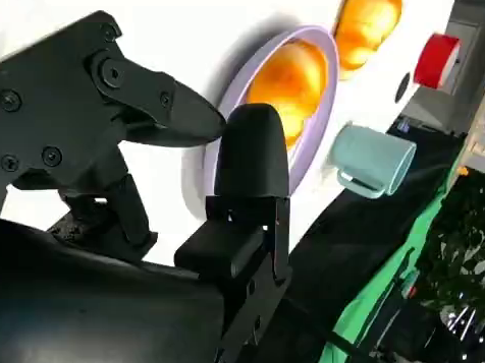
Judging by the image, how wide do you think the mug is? 11.2 cm
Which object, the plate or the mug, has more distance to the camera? The mug
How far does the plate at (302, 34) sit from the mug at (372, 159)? 26.2 cm
